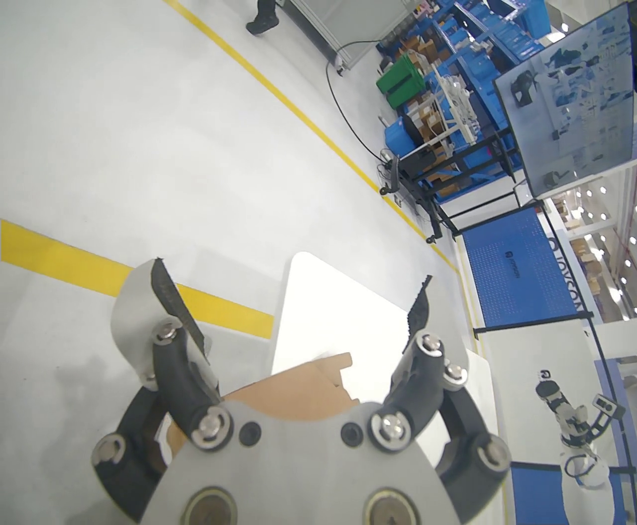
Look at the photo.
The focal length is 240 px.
foreground pick, point <236, 176> vs point <453, 128>: point <236, 176>
point <490, 216> depth (from camera): 334.2 centimetres
point <439, 240> z-depth: 314.4 centimetres
point <430, 333> depth estimate: 8.8 centimetres
